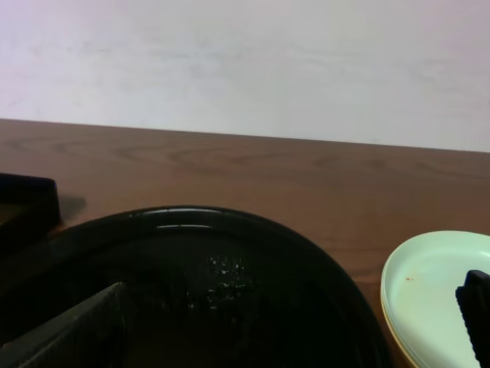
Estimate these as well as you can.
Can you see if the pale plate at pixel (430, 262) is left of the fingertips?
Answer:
No
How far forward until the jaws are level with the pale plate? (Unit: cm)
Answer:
19.6 centimeters forward.
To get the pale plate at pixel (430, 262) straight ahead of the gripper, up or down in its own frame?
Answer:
Down.
